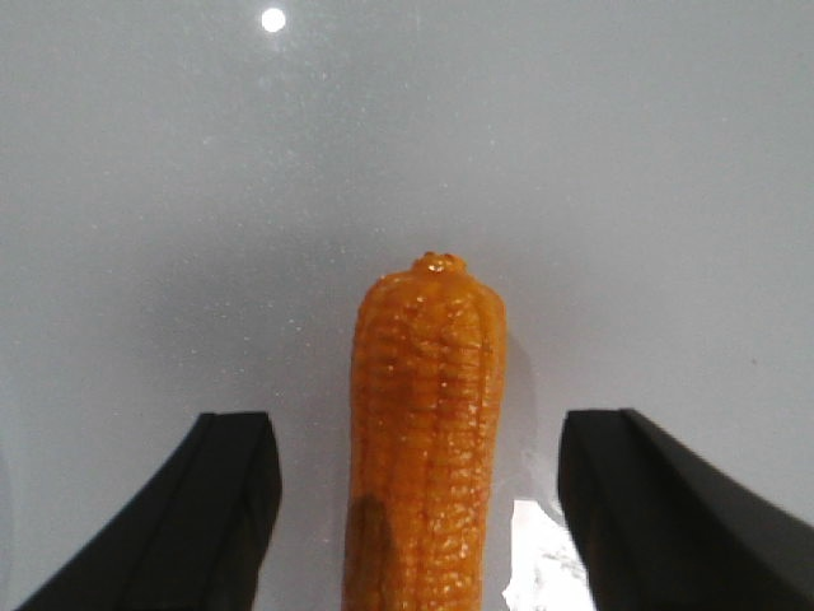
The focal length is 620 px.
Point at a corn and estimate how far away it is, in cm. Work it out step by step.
Position in the image: (430, 325)
Edge pixels: (353, 430), (495, 435)
Size in pixels = sqrt((495 - 353)^2 + (435 - 430)^2) = 142 px
Physical size ≈ 3.9 cm
Depth = focal length * physical size / size in pixels = 620 * 3.9 / 142 = 17.0 cm
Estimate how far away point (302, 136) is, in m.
0.219
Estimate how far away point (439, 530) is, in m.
0.162
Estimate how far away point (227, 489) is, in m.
0.088
